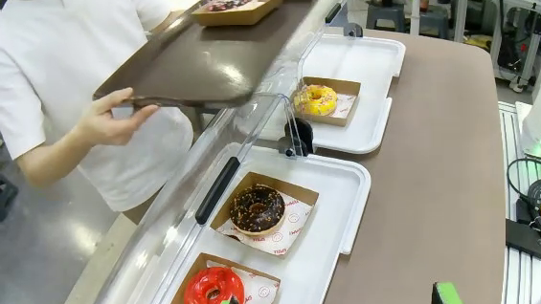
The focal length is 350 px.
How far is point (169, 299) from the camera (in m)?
0.496
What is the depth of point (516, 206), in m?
0.704
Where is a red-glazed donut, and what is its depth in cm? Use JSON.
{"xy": [215, 284], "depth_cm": 48.6}
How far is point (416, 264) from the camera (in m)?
0.514
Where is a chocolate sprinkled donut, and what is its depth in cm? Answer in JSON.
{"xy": [259, 206], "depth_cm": 57.2}
